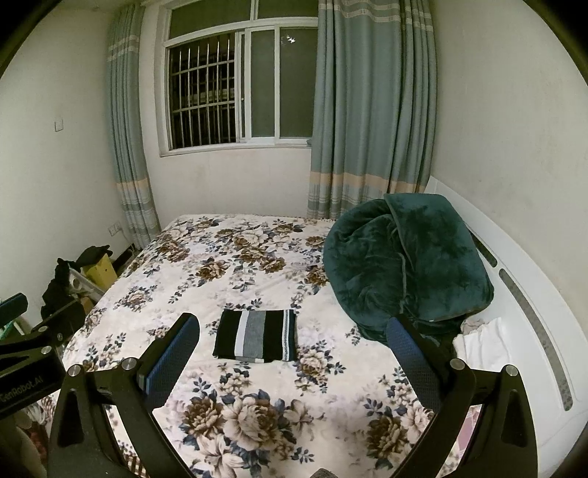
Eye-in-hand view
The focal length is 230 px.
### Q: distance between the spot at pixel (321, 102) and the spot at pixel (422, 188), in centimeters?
approximately 91.1 cm

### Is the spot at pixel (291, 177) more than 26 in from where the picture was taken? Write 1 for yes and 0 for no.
1

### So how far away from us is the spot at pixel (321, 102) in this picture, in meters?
approximately 1.195 m

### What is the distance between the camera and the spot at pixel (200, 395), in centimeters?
approximately 56.4 cm

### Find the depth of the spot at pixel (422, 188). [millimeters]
approximately 1390 mm

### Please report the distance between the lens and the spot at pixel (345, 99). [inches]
approximately 47.3 in

